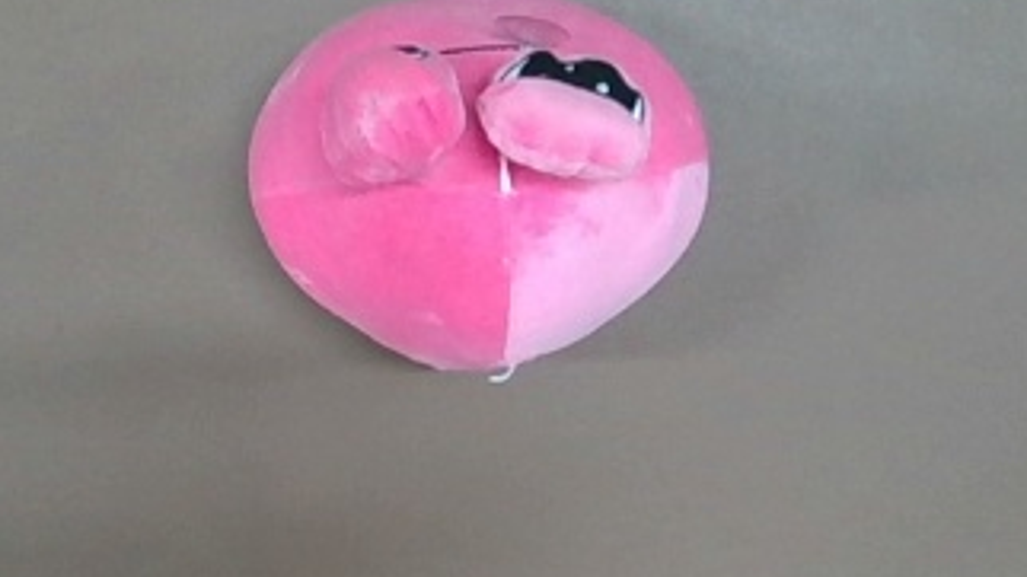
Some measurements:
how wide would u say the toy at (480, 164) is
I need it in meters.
0.163 meters.
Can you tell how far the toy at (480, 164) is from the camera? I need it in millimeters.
427 millimeters.
